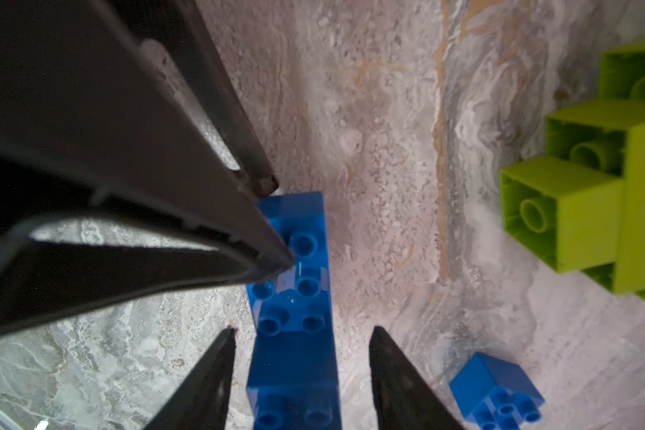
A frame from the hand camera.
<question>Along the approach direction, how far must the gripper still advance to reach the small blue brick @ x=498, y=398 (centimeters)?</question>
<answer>Roughly 1.8 cm ahead of the tips.</answer>
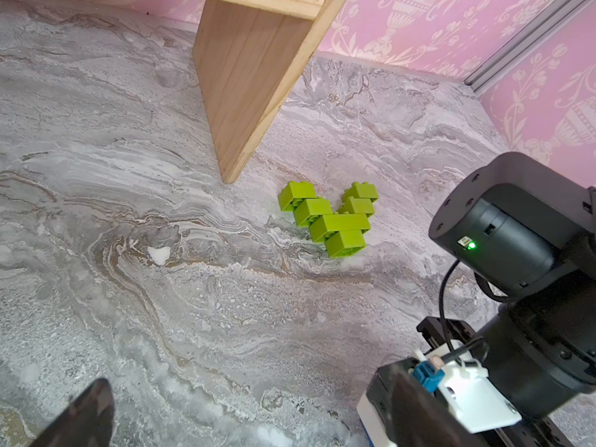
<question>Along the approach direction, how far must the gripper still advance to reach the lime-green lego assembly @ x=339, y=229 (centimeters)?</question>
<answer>Roughly 26.3 cm ahead of the tips.</answer>
